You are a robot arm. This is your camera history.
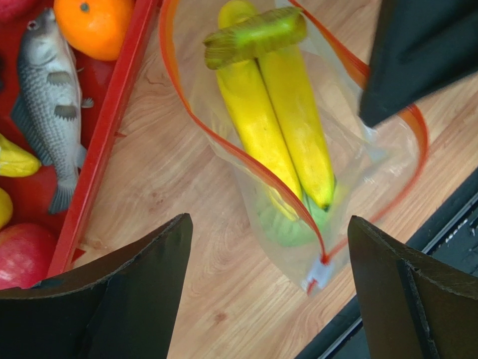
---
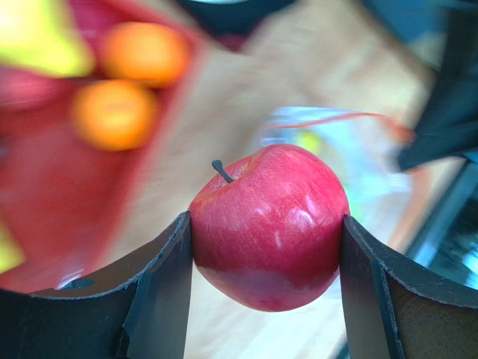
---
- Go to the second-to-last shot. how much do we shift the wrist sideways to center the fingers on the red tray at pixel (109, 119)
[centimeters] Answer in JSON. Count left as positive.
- {"left_cm": 15}
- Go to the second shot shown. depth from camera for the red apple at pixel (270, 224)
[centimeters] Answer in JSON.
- {"answer_cm": 12}
